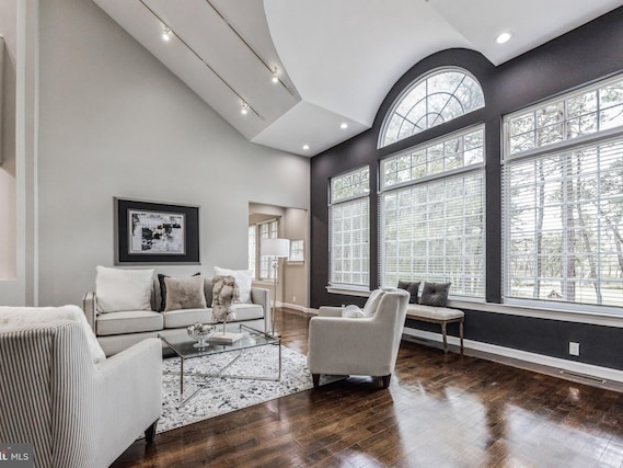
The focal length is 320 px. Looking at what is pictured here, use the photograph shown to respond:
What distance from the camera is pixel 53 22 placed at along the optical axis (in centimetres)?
433

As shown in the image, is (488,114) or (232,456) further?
(488,114)

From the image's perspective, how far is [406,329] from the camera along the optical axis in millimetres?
4967

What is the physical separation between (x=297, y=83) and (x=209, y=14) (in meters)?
1.33

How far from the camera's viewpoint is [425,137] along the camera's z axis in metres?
4.75

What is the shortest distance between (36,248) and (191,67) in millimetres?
3321

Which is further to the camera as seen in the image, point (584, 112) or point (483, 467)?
point (584, 112)

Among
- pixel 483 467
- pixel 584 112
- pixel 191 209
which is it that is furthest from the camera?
pixel 191 209

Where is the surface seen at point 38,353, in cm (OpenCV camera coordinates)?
(-105, 46, 124)

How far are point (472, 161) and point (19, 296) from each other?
5.79 metres

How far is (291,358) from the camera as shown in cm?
367

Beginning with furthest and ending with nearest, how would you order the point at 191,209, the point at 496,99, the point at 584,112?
the point at 191,209, the point at 496,99, the point at 584,112

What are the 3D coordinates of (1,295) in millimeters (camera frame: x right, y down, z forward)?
(-3491, 691, 3598)

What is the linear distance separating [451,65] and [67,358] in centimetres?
512

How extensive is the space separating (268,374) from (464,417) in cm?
175

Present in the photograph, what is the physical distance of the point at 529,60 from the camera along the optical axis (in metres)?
3.67

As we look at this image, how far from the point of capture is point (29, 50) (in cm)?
404

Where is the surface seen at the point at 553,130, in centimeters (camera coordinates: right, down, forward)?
(260, -111, 351)

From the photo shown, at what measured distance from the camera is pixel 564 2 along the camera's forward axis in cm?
302

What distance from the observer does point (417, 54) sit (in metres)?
4.67

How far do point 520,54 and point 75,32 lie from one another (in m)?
5.81

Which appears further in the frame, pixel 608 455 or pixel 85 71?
pixel 85 71

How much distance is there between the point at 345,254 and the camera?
6282 millimetres
